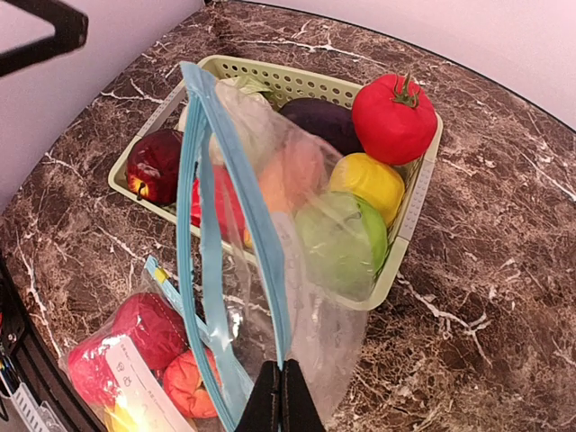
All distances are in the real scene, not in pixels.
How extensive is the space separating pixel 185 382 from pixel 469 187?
358 mm

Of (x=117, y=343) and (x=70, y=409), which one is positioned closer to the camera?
(x=117, y=343)

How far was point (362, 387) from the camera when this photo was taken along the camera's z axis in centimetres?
25.4

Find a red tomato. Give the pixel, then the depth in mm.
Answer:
(394, 116), 225 mm

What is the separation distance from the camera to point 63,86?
455mm

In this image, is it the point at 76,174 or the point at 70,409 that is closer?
the point at 70,409

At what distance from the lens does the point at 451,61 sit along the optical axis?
41.7cm

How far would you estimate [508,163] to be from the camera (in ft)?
1.055

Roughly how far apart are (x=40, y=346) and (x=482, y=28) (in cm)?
80.0

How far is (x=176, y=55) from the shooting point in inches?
19.98

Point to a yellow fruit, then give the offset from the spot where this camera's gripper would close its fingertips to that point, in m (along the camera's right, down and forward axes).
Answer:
[365, 184], offset (0.073, -0.079, 0.163)

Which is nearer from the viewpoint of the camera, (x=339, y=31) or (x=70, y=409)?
(x=70, y=409)

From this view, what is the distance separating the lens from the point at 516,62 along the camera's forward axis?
0.346 meters

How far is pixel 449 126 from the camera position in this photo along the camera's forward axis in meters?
0.356

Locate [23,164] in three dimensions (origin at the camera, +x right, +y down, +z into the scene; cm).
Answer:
(-50.6, -10.4, 45.9)

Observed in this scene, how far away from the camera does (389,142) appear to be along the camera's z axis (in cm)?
23.4

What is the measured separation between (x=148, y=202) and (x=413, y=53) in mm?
449

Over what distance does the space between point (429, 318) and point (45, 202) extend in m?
0.572

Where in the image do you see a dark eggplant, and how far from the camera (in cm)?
(324, 120), 29.2 cm

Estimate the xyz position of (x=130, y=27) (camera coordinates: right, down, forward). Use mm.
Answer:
(-307, -388, 499)

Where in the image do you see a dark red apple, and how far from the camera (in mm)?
(155, 162), 268 mm
